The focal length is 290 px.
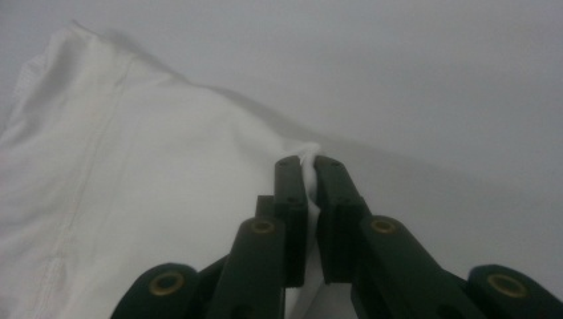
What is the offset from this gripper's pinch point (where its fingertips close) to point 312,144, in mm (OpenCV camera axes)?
(5, -13, 19)

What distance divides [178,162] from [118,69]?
7.9 centimetres

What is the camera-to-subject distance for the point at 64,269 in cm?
12.6

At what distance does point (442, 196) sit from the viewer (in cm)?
11.8

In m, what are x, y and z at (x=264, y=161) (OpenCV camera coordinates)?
(-0.006, 0.001, 0.115)

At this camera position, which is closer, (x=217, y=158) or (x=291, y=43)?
(x=217, y=158)

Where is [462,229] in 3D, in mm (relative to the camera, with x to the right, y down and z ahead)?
(71, 27, 113)

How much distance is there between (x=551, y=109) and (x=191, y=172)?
0.508 feet

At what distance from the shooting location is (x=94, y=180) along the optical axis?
14.7cm

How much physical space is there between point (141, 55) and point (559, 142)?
215mm

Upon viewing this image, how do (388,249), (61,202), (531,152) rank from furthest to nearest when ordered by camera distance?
1. (61,202)
2. (531,152)
3. (388,249)

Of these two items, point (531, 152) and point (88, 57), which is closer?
point (531, 152)

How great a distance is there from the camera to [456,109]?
0.421 ft

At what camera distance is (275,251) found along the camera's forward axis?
0.061 meters

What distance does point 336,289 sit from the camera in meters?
0.092

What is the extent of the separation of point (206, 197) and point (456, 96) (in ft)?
0.393

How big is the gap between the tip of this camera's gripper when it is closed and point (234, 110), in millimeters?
45

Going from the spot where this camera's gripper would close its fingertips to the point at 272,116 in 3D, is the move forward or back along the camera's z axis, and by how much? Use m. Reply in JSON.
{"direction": "forward", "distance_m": 0.039}

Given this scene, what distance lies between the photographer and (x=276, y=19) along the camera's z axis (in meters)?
0.173

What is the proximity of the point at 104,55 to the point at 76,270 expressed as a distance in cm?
12.1

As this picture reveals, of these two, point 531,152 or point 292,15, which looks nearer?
point 531,152

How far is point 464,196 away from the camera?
116 millimetres

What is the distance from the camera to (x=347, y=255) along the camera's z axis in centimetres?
7.6

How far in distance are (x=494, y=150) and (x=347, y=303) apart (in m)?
0.088

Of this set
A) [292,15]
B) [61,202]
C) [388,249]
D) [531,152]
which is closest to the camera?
[388,249]

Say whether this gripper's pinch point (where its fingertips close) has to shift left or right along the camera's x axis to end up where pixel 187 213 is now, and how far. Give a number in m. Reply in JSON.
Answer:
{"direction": "left", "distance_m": 0.048}

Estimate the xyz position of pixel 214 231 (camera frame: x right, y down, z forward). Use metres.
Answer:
(-0.026, 0.028, 0.111)
